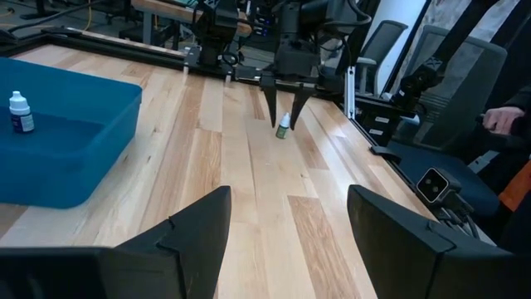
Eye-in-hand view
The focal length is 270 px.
How far forward along the tool axis does the bottle @ (19, 108) sit relative to the gripper's fingertips?
[A] 212 mm [B] 112 mm
[A] 212 mm
Gripper needs to go left or right to reach the bottle @ (19, 108)?
[A] left [B] right
[A] left
